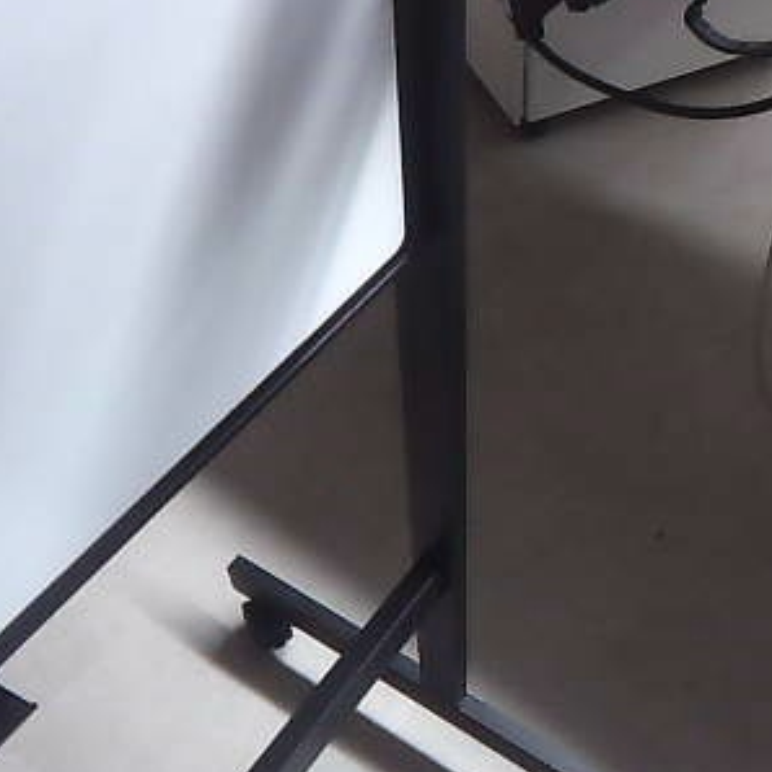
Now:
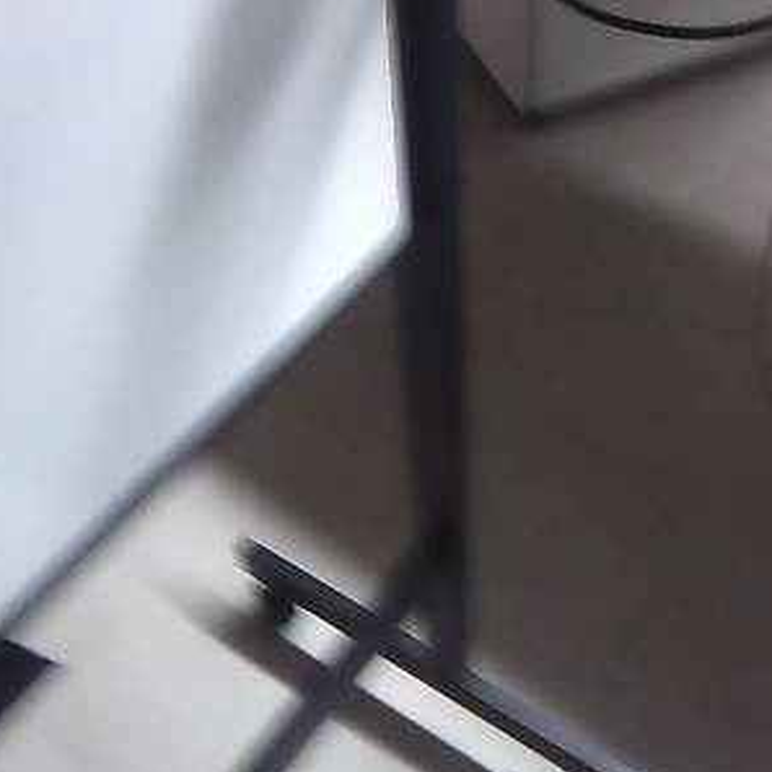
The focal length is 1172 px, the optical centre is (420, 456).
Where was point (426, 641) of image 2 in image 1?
[421, 661]
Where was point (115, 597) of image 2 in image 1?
[103, 611]
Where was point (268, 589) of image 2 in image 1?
[259, 609]
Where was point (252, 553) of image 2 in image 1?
[246, 572]
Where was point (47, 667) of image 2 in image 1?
[27, 687]
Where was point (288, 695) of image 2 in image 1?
[277, 715]
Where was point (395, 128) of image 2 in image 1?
[398, 139]
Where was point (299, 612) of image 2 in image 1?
[294, 633]
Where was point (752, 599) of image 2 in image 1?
[750, 617]
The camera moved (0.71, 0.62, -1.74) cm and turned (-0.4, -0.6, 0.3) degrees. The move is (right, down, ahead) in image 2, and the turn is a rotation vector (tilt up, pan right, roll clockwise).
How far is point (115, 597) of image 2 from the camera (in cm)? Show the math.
In image 1: (103, 611)
Lens distortion: small
With the camera's turn undone = (103, 611) rotated by (0.4, 0.6, -0.3) degrees = (117, 604)
Shift in y = 604 - 597 = 7 px, too small to triangulate
Depth by eye: about 133.3 cm
